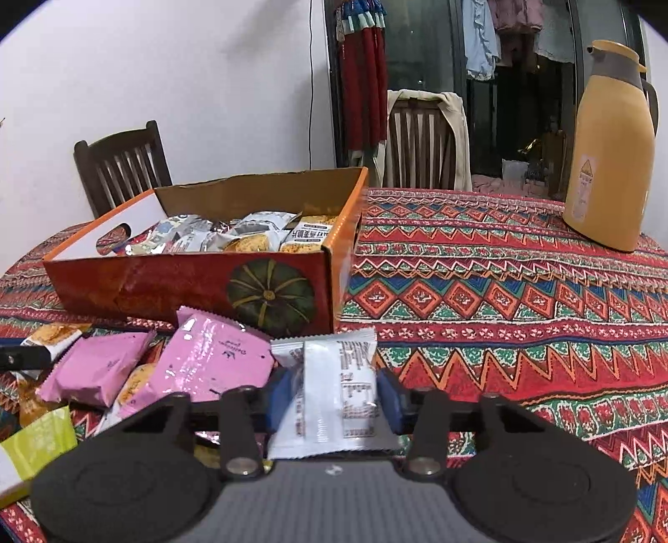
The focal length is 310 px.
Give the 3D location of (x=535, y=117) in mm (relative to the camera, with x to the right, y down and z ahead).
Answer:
(2220, -2045, 2443)

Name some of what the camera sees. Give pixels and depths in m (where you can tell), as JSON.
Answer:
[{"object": "white printed packet", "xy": [334, 418], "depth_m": 0.115}, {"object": "open orange cardboard box", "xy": [167, 288], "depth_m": 0.196}, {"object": "green packet", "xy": [38, 447]}, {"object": "yellow thermos jug", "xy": [610, 146]}]

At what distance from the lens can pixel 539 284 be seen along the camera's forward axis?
0.797 feet

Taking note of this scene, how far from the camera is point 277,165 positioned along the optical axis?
169.8cm

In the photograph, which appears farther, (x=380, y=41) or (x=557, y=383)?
(x=380, y=41)

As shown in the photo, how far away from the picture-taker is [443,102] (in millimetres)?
1135

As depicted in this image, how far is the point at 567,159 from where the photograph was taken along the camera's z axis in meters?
2.344

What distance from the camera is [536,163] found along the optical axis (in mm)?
2731

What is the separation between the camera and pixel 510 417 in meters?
0.074

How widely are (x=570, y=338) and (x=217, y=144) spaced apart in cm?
171.3

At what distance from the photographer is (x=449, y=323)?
212mm

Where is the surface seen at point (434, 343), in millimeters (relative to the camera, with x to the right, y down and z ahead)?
(66, 28, 196)

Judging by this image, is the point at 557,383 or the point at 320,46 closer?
the point at 557,383

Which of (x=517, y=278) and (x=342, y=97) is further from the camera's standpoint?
(x=342, y=97)

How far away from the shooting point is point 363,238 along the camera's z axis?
335 millimetres

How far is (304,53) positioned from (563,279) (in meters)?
1.764

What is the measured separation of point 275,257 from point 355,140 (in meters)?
1.298

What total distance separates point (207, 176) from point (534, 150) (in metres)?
3.397
